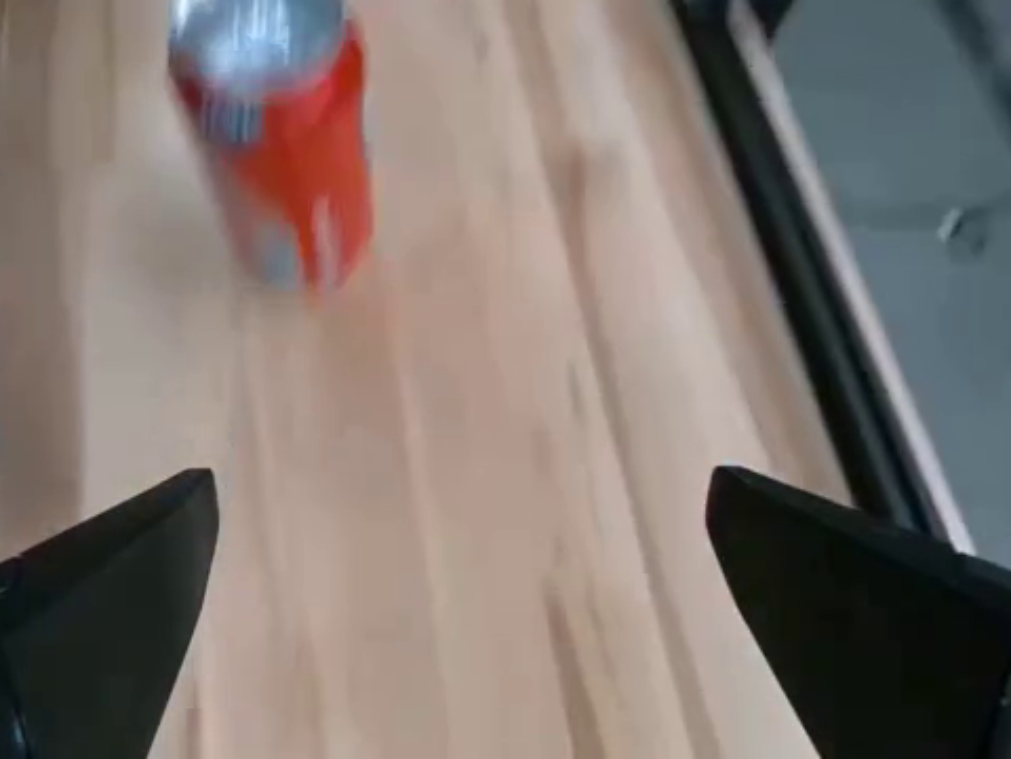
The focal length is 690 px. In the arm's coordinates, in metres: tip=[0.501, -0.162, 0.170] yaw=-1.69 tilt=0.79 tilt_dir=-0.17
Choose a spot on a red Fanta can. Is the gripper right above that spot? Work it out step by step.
Red Fanta can: pixel (262, 53)
Where the gripper would land: (416, 610)
Gap right in the image ≈ -0.052 m
Gap up in the image ≈ 0.144 m
Image right, in the arm's axes = (cos(yaw), sin(yaw)) = (cos(-1.69), sin(-1.69)) = (-0.119, -0.993)
Image up, in the arm's axes = (-sin(yaw), cos(yaw)) = (0.993, -0.119)
Move = gap right × image right + gap up × image up = -0.052 × (-0.119, -0.993) + 0.144 × (0.993, -0.119) = (0.149, 0.034) m
Target = tip + move = (0.501, -0.162) + (0.149, 0.034) = (0.650, -0.128) m
Distance to move = √(0.149² + 0.034²) = 0.153 m
Lined up (within 0.02 m)? 0.153 ≥ 0.02, so no
